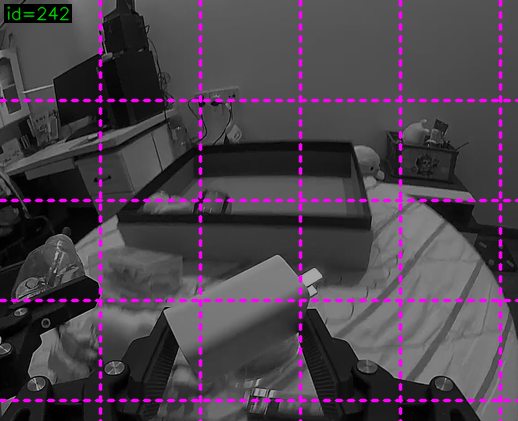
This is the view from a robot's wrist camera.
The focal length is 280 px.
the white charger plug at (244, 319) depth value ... 8.5cm.
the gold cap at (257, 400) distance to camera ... 14.3cm.
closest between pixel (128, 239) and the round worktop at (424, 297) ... The round worktop at (424, 297).
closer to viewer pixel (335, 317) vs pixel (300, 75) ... Pixel (335, 317).
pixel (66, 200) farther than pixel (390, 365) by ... 196.8cm.
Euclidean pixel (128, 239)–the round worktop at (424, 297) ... 32.8cm.
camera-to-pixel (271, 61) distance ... 122.2cm.
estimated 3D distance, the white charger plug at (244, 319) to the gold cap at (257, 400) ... 10.0cm.
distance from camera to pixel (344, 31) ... 106.3cm.
